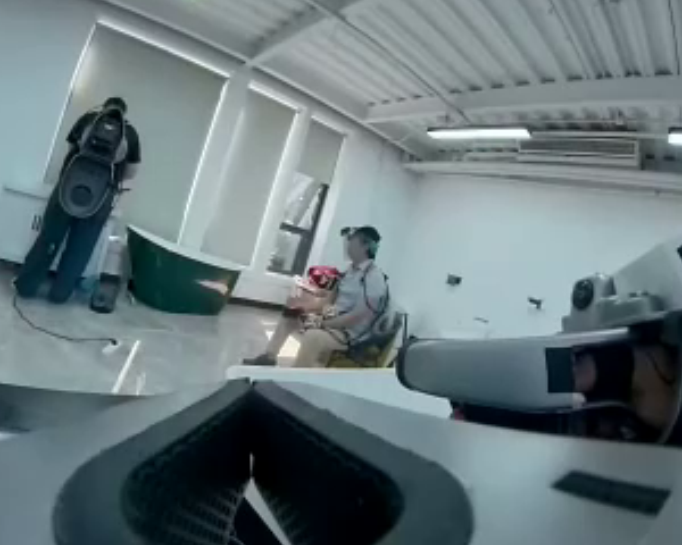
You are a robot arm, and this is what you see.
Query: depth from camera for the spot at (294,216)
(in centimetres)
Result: That's 447.0cm.
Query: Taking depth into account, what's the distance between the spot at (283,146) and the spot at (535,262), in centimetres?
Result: I'd say 340.9cm.
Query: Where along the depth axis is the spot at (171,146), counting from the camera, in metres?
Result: Approximately 3.122m.
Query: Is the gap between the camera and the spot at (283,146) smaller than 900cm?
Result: yes
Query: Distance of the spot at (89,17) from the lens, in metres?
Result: Looks like 2.104m.
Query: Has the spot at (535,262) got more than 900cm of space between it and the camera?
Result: no
